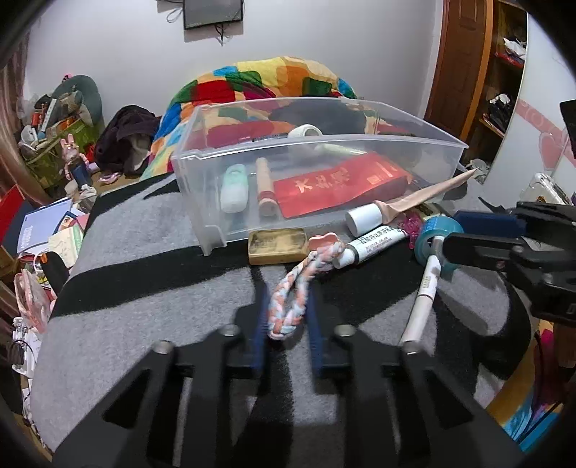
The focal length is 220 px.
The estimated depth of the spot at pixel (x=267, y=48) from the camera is 121 cm.
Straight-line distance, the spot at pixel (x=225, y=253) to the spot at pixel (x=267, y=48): 174 cm.
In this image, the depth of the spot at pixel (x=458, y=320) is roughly 11 cm.
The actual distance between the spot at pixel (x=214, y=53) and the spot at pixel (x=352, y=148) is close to 168 cm.
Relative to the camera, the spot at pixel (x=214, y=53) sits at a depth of 112 cm.
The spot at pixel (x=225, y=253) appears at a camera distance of 15 cm.
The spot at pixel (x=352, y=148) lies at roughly 13 cm from the camera.
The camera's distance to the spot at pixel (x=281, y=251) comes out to 14 cm.
